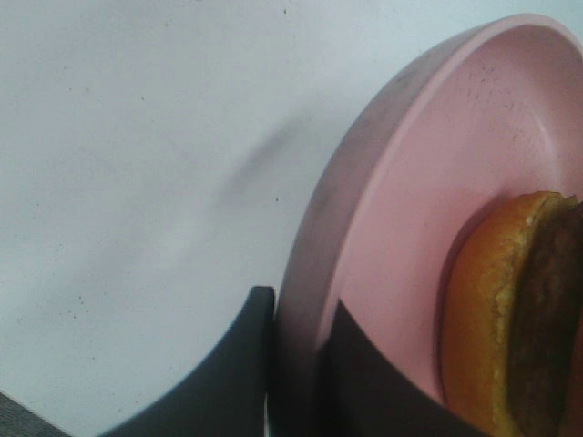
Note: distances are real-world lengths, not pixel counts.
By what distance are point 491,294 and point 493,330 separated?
11mm

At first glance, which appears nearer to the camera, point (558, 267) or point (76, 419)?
point (558, 267)

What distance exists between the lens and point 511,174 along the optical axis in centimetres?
17.4

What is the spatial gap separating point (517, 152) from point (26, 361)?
222mm

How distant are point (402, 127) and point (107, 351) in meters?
0.19

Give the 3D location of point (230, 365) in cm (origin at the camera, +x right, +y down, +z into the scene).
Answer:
(-1.1, 2.8, 7.9)

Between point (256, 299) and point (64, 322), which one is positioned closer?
point (256, 299)

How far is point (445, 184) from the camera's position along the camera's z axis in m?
0.16

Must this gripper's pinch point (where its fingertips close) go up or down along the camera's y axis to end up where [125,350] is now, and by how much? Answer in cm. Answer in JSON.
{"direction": "down", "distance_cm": 4.3}

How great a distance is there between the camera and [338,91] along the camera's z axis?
294 mm

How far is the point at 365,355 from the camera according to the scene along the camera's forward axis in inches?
3.36

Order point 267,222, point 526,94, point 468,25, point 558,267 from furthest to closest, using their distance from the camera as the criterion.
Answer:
1. point 468,25
2. point 267,222
3. point 526,94
4. point 558,267

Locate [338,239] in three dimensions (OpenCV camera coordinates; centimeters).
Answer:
(0.9, 0.8, 9.1)

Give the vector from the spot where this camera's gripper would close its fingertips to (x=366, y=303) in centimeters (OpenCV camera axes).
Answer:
(2.2, 0.0, 1.8)

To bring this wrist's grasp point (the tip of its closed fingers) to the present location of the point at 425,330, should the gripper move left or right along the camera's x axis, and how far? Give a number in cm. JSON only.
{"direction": "right", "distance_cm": 4.6}

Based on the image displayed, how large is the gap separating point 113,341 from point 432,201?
0.17 meters

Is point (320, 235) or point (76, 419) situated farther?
point (76, 419)

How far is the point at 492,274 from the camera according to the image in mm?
151

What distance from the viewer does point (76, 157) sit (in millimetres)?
204

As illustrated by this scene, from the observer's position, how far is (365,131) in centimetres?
10.5

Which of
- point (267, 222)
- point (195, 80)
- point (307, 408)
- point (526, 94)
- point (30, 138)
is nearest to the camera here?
point (307, 408)

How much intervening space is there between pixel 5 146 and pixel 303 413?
6.57 inches

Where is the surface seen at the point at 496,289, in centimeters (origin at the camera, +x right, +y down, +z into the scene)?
(6.6, 2.8, 14.8)

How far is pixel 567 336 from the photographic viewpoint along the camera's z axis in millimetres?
140

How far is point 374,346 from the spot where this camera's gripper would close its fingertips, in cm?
3.6

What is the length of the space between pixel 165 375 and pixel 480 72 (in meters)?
0.21

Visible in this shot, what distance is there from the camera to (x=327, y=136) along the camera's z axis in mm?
293
